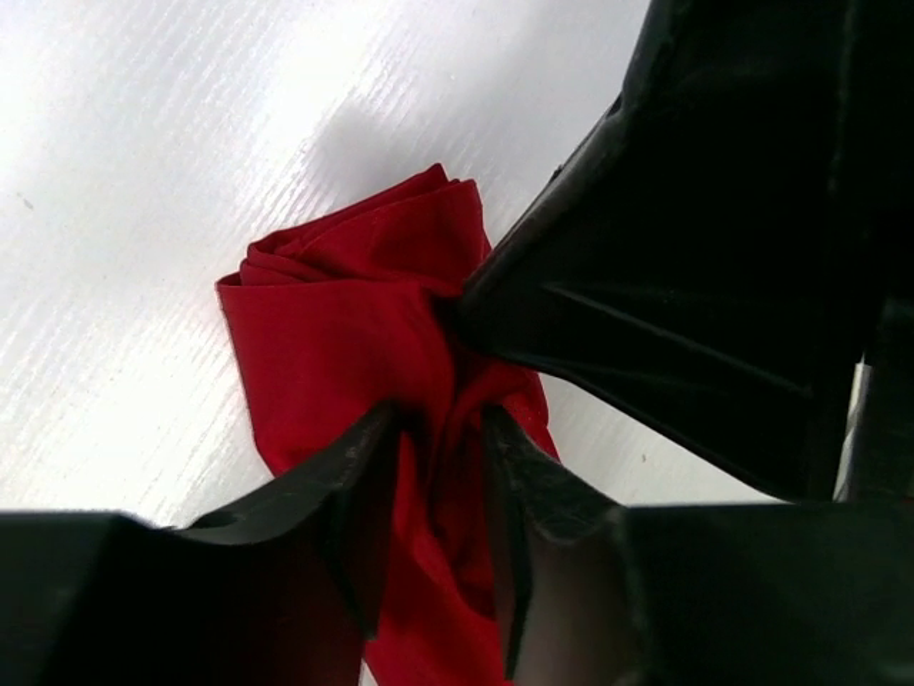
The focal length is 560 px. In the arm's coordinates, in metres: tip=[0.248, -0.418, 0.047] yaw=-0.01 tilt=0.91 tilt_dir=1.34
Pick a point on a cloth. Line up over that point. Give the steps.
Cloth: pixel (332, 303)
Where the gripper would land: (439, 411)
Gap right in the picture ≈ -0.027 m
Gap up in the picture ≈ 0.029 m
Picture right, in the arm's axes = (cos(yaw), sin(yaw)) = (cos(-0.01), sin(-0.01)) = (1.000, -0.010)
Picture up, in the arm's axes = (-sin(yaw), cos(yaw)) = (0.010, 1.000)
Move = gap right × picture right + gap up × picture up = -0.027 × (1.000, -0.010) + 0.029 × (0.010, 1.000) = (-0.027, 0.029) m
Goal = tip + move = (0.248, -0.418) + (-0.027, 0.029) = (0.221, -0.389) m
Distance to move = √((-0.027)² + 0.029²) = 0.040 m
Lined up already (within 0.02 m)? 0.040 ≥ 0.02, so no
